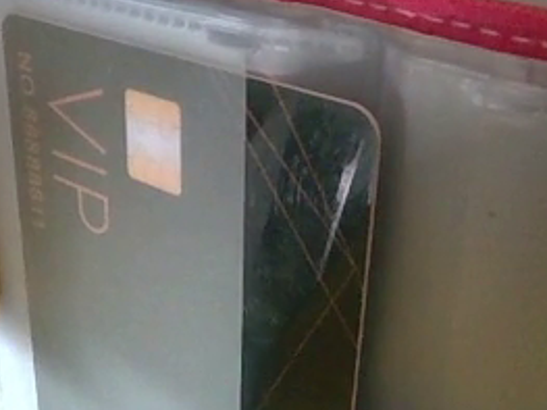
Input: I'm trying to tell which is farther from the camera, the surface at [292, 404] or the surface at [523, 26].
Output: the surface at [292, 404]
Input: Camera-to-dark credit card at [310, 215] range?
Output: 0.086 metres
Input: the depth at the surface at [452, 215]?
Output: 0.080 metres
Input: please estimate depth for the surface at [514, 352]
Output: 0.081 metres
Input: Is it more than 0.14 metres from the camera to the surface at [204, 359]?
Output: no
